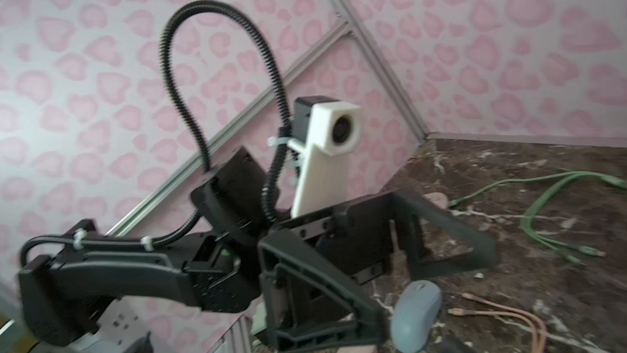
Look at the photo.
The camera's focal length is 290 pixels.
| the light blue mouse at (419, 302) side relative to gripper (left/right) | right |
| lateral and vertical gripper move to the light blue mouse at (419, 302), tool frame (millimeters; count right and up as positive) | 190, -309 |
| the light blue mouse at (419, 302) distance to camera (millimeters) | 456 |
